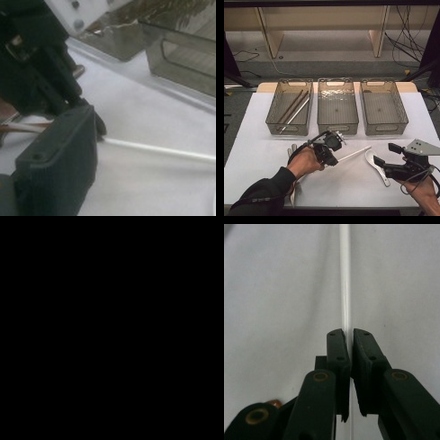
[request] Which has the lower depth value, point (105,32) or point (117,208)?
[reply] point (117,208)
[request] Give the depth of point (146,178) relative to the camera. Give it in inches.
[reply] Approximately 10.5 in.
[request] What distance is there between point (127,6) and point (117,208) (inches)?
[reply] Roughly 9.8 in in a straight line.
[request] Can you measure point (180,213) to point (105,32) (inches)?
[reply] Somewhere around 10.3 in.
